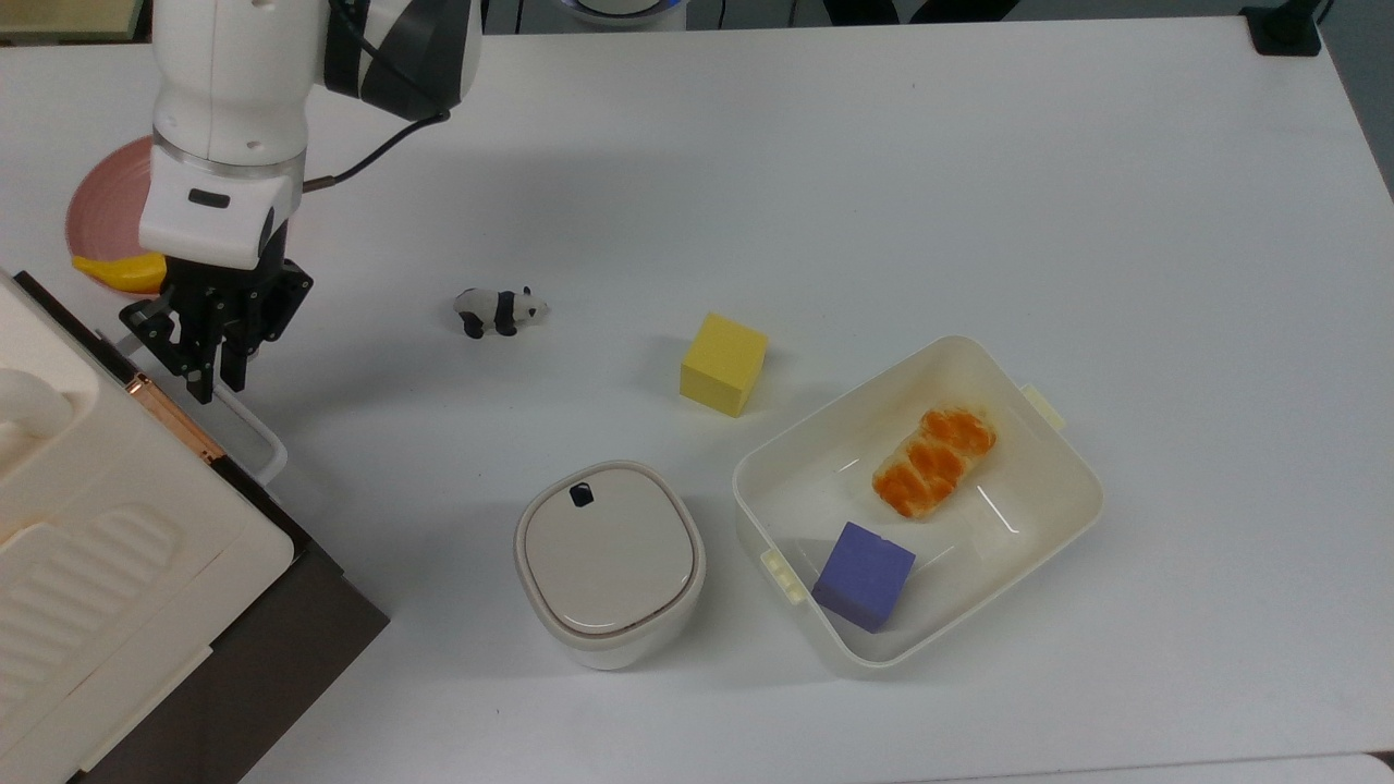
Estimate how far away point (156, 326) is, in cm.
64.9
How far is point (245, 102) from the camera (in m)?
0.546
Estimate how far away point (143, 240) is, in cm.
55.0
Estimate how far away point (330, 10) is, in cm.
59.6
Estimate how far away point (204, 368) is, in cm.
69.9
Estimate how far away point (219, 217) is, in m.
0.564
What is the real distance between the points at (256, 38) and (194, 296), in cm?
20.4
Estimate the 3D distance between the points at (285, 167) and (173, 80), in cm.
7.6
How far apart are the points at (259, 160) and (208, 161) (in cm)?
2.7
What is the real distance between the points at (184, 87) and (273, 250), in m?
0.128
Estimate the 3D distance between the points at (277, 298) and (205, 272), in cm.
10.0
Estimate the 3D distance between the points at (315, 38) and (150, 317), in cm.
22.6
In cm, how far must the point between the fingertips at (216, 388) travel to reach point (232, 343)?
4.3
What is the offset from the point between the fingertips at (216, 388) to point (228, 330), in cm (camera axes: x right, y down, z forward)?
1.8, -4.3, -1.9
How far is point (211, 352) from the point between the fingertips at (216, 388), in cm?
5.8
